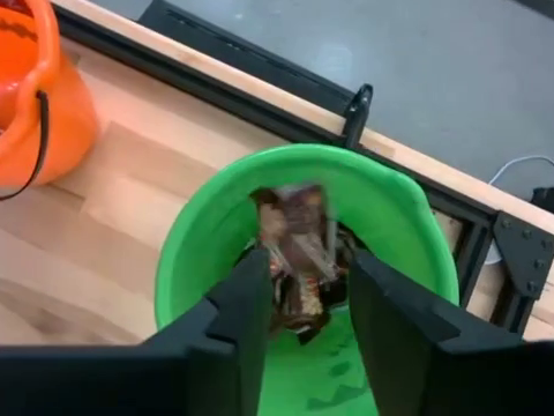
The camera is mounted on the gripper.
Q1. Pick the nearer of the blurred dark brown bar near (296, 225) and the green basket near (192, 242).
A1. green basket

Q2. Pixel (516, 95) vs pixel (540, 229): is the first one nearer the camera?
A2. no

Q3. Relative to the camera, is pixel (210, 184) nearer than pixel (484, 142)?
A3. yes

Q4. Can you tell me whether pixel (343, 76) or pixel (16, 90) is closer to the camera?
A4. pixel (16, 90)

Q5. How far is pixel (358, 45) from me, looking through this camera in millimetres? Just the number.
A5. 1253

